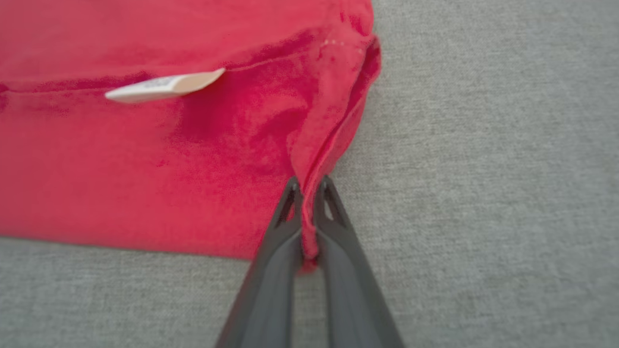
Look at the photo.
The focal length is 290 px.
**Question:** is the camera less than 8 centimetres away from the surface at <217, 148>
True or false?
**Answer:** False.

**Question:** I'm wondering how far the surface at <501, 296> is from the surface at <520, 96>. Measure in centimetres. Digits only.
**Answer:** 8.3

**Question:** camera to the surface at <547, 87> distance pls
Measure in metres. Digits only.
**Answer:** 0.126

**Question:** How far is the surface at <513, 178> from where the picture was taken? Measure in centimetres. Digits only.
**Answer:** 10.8

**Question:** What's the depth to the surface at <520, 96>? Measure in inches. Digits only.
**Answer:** 4.9

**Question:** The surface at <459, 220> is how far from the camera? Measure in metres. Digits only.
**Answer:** 0.103

